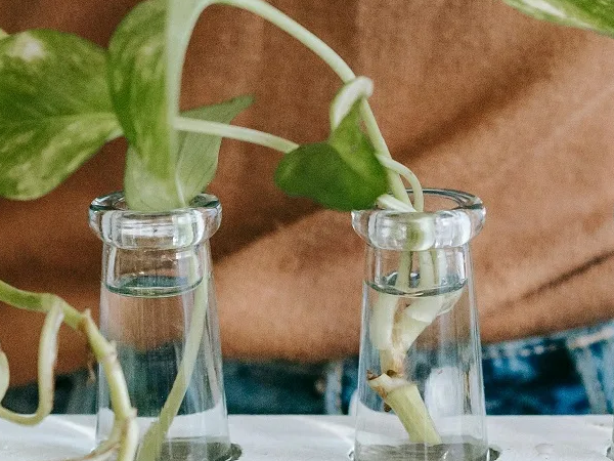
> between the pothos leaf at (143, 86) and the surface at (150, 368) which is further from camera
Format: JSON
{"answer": "surface at (150, 368)"}
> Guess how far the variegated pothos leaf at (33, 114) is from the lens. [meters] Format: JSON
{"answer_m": 0.394}
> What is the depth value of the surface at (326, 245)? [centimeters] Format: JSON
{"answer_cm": 48.8}
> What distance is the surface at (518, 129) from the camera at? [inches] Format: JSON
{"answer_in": 18.8}
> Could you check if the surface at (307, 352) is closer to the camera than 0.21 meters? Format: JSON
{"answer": false}
